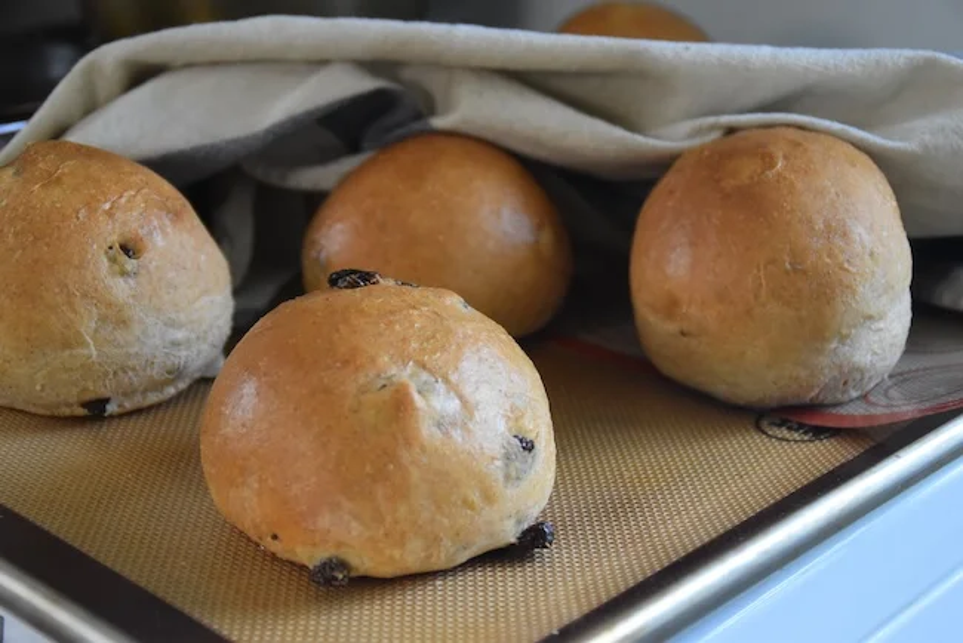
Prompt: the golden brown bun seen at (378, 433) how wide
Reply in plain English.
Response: The real width of the golden brown bun seen at (378, 433) is roughly 8.2cm.

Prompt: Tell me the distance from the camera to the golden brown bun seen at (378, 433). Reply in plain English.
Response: From where the picture was taken, the golden brown bun seen at (378, 433) is about 35.1cm away.

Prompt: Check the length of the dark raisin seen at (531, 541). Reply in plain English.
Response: In the real world, the longest dimension of the dark raisin seen at (531, 541) is about 1.5cm.

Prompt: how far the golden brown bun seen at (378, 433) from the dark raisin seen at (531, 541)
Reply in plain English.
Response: The Euclidean distance from the golden brown bun seen at (378, 433) to the dark raisin seen at (531, 541) measures 4.8cm.

